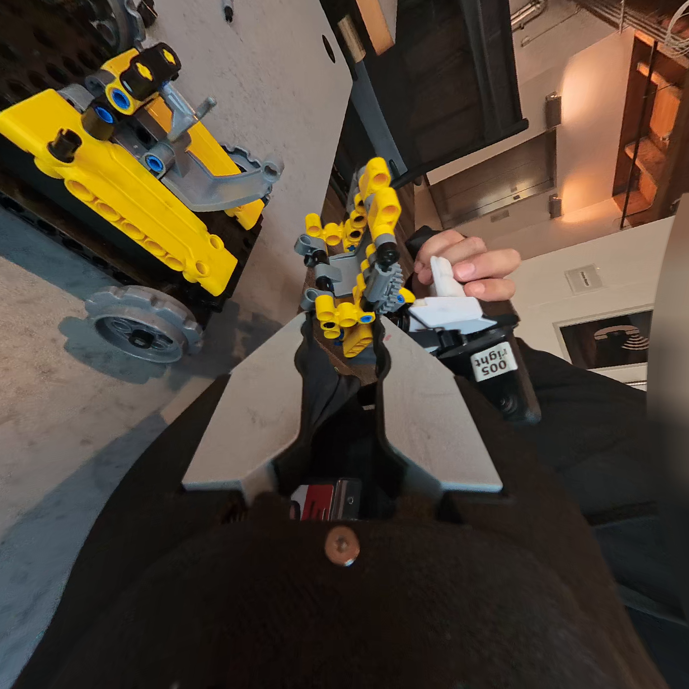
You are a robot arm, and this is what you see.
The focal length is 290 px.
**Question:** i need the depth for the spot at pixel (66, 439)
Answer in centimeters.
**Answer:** about 10.1 centimeters

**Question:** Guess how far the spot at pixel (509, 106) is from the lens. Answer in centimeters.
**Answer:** about 85.2 centimeters

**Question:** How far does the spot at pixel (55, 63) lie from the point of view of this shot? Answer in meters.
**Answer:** about 0.094 meters

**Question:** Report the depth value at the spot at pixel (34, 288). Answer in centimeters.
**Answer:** about 10.3 centimeters

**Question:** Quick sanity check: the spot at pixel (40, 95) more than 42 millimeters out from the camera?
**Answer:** yep

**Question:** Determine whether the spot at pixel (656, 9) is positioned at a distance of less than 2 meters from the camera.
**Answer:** nope

